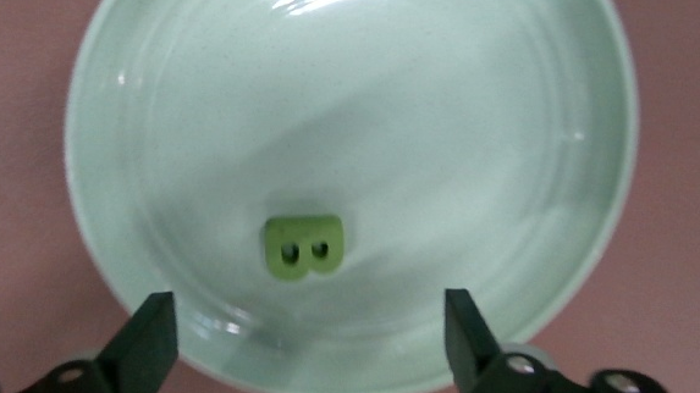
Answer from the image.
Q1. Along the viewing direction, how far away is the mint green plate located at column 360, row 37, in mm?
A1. 175mm

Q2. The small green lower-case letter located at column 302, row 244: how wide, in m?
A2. 0.030m

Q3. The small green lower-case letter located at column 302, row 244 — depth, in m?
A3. 0.184m

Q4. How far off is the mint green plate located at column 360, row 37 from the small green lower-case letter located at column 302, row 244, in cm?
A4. 8.2cm

